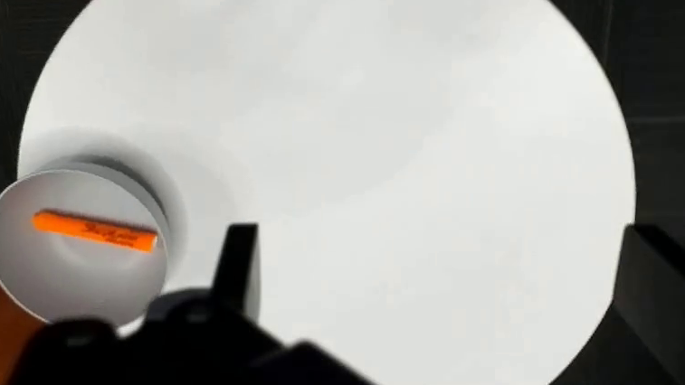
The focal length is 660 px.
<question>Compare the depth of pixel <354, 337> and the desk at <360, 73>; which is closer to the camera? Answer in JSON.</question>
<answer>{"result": "desk at <360, 73>"}</answer>
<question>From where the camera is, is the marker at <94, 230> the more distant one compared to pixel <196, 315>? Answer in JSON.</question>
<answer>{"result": true}</answer>
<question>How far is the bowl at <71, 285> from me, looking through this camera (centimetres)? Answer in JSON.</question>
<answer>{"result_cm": 66.9}</answer>
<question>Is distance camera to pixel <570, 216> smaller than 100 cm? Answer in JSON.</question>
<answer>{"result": true}</answer>
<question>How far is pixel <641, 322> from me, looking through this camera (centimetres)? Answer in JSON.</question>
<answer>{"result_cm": 15.2}</answer>
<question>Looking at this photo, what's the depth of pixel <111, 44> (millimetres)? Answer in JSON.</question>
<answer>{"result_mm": 585}</answer>
